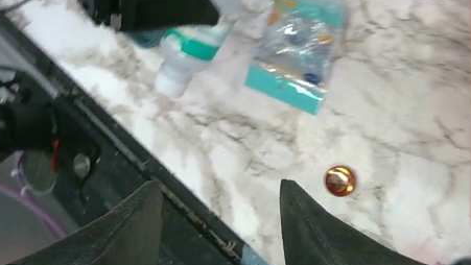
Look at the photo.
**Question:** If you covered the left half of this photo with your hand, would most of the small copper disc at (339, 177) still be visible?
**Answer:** Yes.

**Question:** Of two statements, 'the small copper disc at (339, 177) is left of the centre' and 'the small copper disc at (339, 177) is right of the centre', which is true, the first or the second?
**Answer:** The second.

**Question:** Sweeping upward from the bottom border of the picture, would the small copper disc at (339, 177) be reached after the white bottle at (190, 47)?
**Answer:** No.

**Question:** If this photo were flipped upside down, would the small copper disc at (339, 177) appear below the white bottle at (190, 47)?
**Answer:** No.

